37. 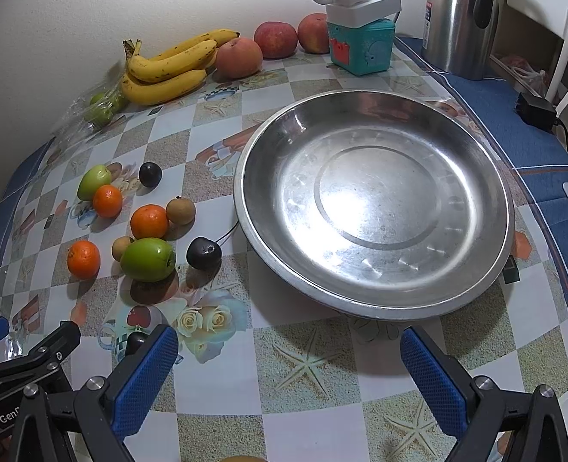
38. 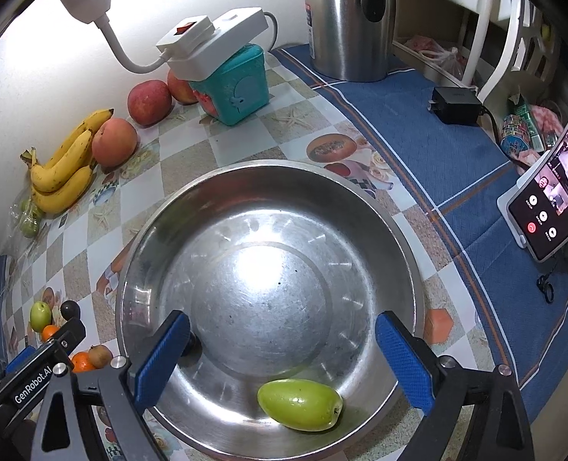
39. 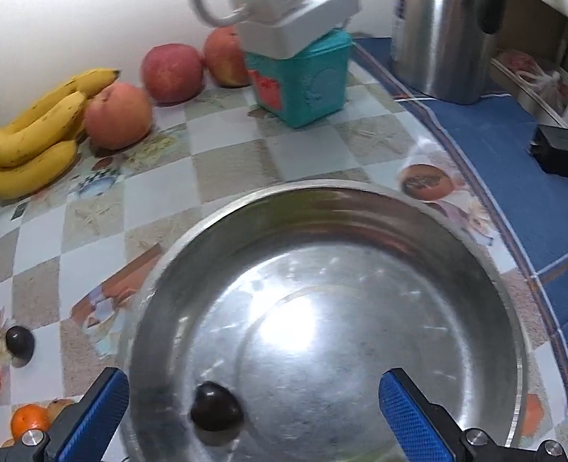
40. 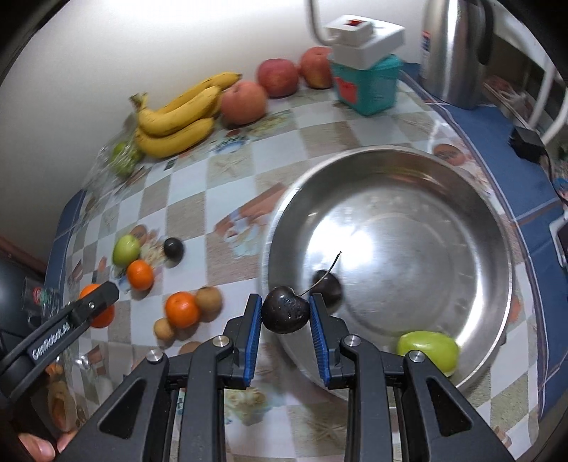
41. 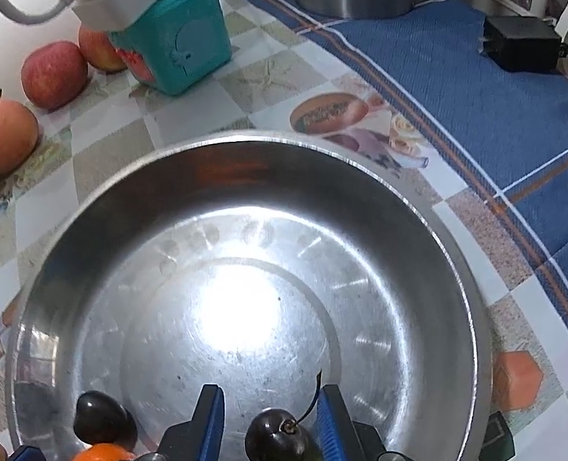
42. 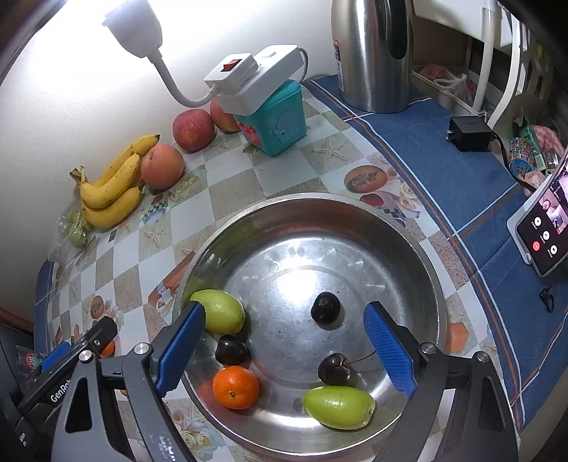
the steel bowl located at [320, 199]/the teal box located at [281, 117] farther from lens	teal box
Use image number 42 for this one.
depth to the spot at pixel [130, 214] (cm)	32.0
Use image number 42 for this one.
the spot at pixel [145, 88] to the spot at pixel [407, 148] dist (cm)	45.7
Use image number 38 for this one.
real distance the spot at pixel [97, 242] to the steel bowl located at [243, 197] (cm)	20.2
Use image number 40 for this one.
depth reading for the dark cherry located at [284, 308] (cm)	11.5
